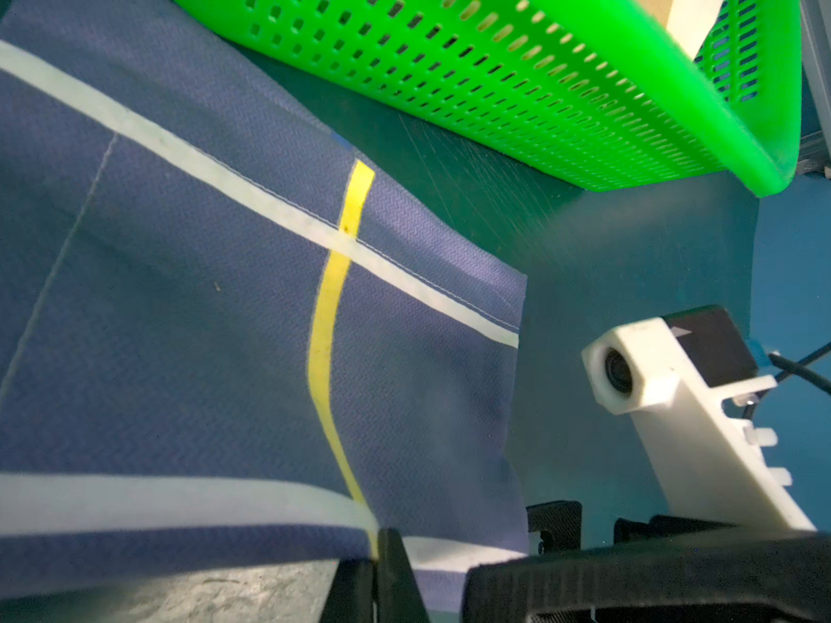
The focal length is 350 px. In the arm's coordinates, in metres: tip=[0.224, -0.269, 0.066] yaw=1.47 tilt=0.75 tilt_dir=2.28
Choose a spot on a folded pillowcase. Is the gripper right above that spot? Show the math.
Folded pillowcase: pixel (211, 323)
Going straight down, the gripper lands at: (314, 464)
Offset right in the picture ~ -0.038 m
Offset up in the picture ~ 0.050 m
Picture right, in the arm's axes = (cos(yaw), sin(yaw)) = (cos(1.47), sin(1.47)) = (0.101, 0.995)
Picture up, in the arm's axes = (-sin(yaw), cos(yaw)) = (-0.995, 0.101)
Move = offset right * picture right + offset up * picture up = -0.038 * (0.101, 0.995) + 0.050 * (-0.995, 0.101) = (-0.054, -0.033) m
Target = tip + move = (0.224, -0.269) + (-0.054, -0.033) = (0.170, -0.302) m
Length of the move = sqrt((-0.054)**2 + (-0.033)**2) = 0.063 m
Lined up (within 0.02 m)? 0.063 >= 0.02, so no
